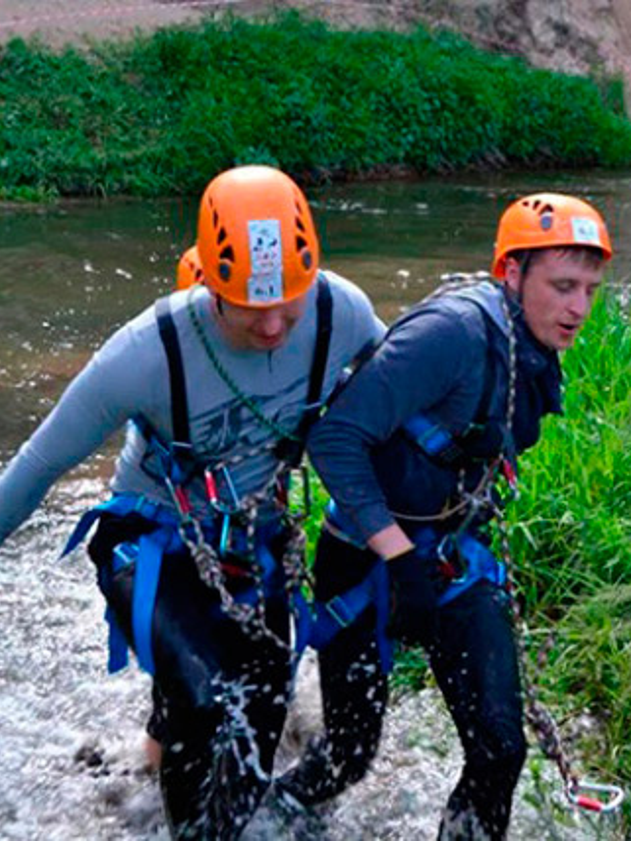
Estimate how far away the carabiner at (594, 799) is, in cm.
375.0
